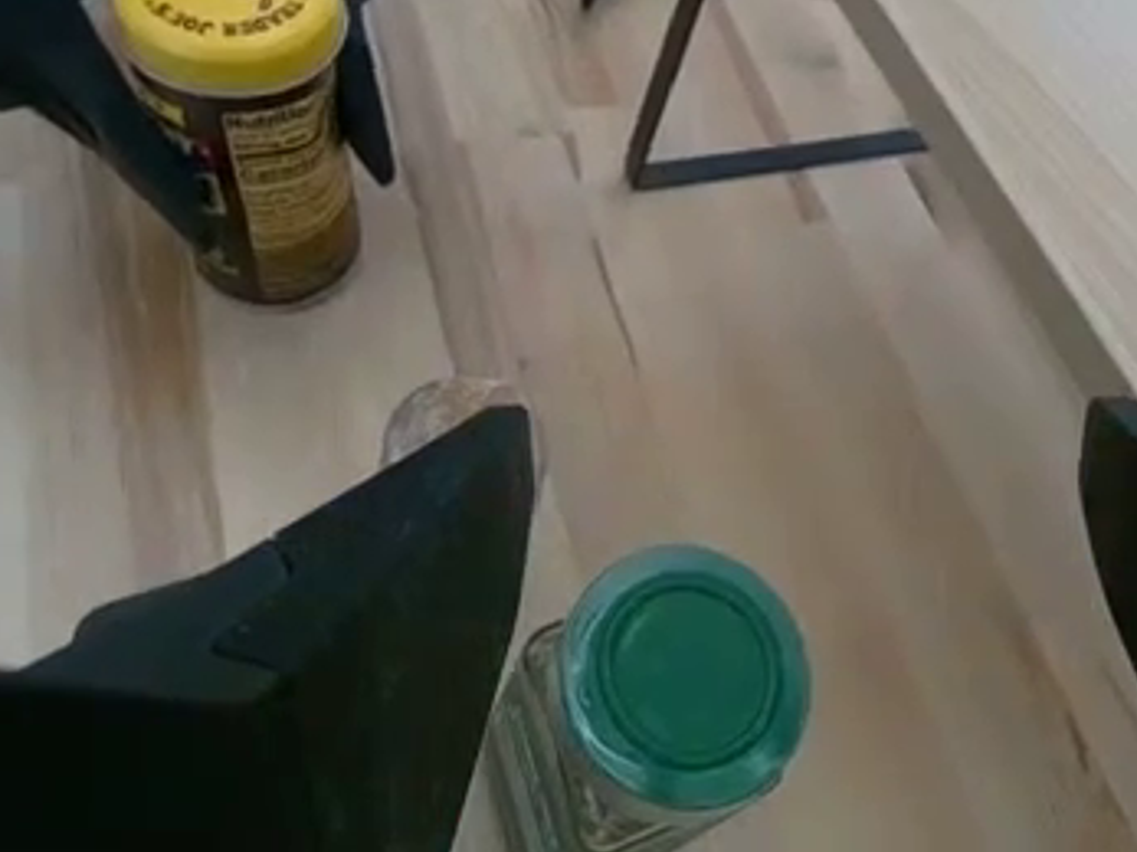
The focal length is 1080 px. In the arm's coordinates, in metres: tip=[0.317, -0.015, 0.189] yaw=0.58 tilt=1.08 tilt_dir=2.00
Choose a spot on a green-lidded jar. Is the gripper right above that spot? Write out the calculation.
Green-lidded jar: pixel (656, 693)
Where the gripper would land: (640, 721)
Offset right in the picture ≈ 0.003 m
Offset up in the picture ≈ 0.004 m
Picture right, in the arm's axes = (cos(yaw), sin(yaw)) = (cos(0.58), sin(0.58)) = (0.836, 0.548)
Picture up, in the arm's axes = (-sin(yaw), cos(yaw)) = (-0.548, 0.836)
Move = offset right × picture right + offset up × picture up = 0.003 × (0.836, 0.548) + 0.004 × (-0.548, 0.836) = (0.000, 0.005) m
New position = tip + move = (0.317, -0.015) + (0.000, 0.005) = (0.317, -0.010) m
Length of the move = √(0.000² + 0.005²) = 0.005 m
Lined up (within 0.02 m)? 0.005 < 0.02, so yes
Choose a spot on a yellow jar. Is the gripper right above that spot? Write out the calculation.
Yellow jar: pixel (240, 119)
Where the gripper would land: (640, 721)
Offset right in the picture ≈ -0.100 m
Offset up in the picture ≈ 0.132 m
Picture right, in the arm's axes = (cos(yaw), sin(yaw)) = (cos(0.58), sin(0.58)) = (0.836, 0.548)
Picture up, in the arm's axes = (-sin(yaw), cos(yaw)) = (-0.548, 0.836)
Move = offset right × picture right + offset up × picture up = -0.100 × (0.836, 0.548) + 0.132 × (-0.548, 0.836) = (-0.156, 0.056) m
New position = tip + move = (0.317, -0.015) + (-0.156, 0.056) = (0.161, 0.041) m
Length of the move = √((-0.156)² + 0.056²) = 0.166 m
Lined up (within 0.02 m)? 0.166 ≥ 0.02, so no
